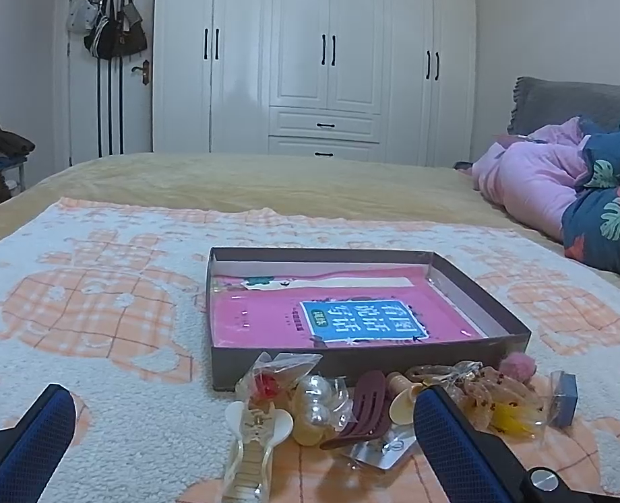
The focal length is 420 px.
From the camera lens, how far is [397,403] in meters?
0.262

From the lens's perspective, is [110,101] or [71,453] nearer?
[71,453]

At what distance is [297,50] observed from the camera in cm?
261.0

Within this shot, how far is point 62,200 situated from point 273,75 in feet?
7.199

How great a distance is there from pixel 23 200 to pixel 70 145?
8.741ft

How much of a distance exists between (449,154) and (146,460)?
3.161m

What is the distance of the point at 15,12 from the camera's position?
197.9 centimetres

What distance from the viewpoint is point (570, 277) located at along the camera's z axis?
0.629 m

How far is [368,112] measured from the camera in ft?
9.273

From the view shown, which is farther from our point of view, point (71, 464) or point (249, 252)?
point (249, 252)

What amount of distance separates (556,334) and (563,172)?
710 millimetres

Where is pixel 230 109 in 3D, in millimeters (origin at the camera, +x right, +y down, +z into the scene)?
(-509, -968, 2665)

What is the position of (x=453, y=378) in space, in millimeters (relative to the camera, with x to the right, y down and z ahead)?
(108, 91, 284)

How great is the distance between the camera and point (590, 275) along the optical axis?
2.126 feet

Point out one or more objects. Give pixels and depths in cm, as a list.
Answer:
- small blue box [564, 399]: 27.5 cm
- shallow dark box [473, 291]: 46.6 cm
- orange-and-white blanket [108, 334]: 34.4 cm
- maroon clip [367, 405]: 27.2 cm

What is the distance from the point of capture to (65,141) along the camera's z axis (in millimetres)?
2964

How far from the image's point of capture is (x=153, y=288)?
439 mm
